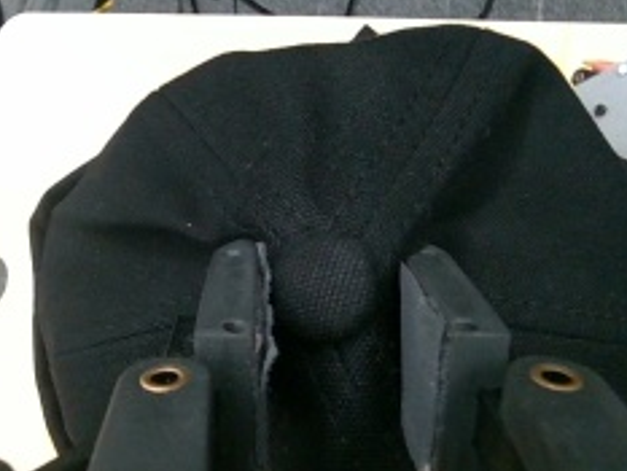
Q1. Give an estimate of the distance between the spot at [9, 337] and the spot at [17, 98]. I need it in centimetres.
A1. 21.1 cm

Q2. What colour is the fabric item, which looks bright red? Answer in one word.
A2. Black

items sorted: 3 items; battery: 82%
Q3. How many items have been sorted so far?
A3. 3 items

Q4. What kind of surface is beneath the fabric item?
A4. A white tabletop

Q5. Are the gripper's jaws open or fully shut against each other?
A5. Open, with a gap between them

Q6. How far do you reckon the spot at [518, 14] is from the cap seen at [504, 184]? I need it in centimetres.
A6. 110.6 cm

